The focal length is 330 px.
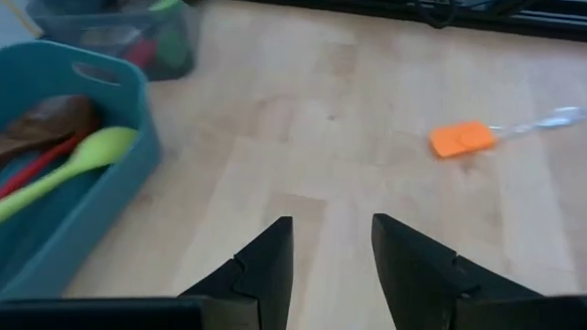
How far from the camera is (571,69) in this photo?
0.352 metres

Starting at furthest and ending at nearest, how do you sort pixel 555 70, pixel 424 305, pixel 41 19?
pixel 555 70
pixel 41 19
pixel 424 305

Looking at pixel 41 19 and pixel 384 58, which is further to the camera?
pixel 384 58

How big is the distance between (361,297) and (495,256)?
0.107 meters

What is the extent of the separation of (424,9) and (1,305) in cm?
46.3

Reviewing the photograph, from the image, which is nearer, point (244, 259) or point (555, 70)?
point (244, 259)

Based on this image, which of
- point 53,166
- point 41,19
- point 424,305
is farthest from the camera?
point 41,19

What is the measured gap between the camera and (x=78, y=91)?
29.6cm

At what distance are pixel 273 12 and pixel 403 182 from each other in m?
0.293

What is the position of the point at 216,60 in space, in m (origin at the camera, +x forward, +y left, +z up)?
(0.379, 0.088, 0.120)

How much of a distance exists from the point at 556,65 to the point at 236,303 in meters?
0.453

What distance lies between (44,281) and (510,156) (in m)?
0.373

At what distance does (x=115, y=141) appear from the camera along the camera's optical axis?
279 millimetres

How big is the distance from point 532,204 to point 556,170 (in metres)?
0.048

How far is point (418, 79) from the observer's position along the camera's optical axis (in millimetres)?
350

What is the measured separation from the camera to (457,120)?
12.45 inches

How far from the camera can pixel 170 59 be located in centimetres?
34.2

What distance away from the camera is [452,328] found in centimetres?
5.9

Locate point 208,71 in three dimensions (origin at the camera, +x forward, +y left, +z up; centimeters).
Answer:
(36.9, 9.5, 10.5)

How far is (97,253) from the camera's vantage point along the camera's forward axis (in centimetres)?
25.0

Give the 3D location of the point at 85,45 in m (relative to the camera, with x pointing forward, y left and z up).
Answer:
(0.310, 0.197, 0.113)

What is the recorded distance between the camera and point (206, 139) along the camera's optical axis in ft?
1.023

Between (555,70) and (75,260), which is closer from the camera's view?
(75,260)
